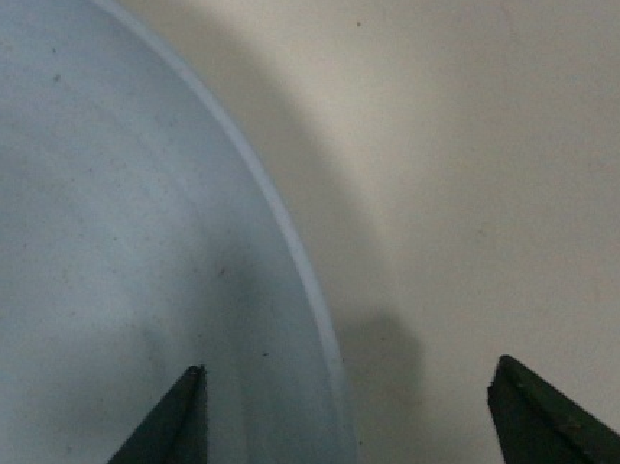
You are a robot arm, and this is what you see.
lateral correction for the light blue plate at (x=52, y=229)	left
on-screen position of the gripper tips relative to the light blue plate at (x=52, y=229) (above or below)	below
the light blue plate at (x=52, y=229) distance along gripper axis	1.4 inches
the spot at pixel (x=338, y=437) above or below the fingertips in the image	below
